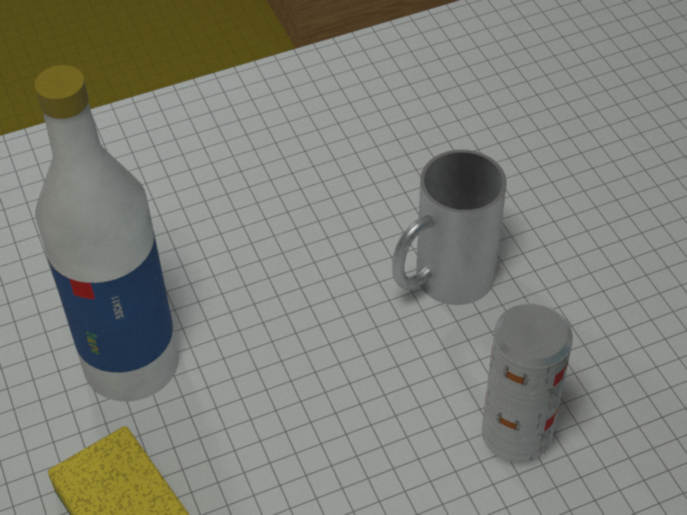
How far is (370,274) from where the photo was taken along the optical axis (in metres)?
1.06

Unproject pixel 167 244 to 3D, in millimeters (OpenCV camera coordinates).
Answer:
(-151, -11, 1087)

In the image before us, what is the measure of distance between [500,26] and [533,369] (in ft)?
1.68

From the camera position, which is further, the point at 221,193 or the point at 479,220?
the point at 221,193

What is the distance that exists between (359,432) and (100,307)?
22.0 cm

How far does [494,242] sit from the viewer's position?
3.276ft

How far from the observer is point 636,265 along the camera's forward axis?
3.491 feet

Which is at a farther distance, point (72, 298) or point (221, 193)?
point (221, 193)

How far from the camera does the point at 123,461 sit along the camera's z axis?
920 millimetres

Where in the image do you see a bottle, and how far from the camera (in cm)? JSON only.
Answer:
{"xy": [102, 251], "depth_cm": 84.7}

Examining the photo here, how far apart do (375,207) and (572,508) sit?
32.4 centimetres

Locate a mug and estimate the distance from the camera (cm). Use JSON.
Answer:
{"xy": [452, 233], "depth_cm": 97.3}

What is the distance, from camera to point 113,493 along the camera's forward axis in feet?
2.96

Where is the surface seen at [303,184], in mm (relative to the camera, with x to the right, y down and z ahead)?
(-35, -64, 1128)

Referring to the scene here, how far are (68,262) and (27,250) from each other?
24.3 cm

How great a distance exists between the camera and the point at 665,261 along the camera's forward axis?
1.07 meters

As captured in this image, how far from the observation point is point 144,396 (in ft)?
3.24

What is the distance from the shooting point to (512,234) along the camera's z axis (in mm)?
1088

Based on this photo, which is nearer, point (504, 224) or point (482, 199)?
point (482, 199)
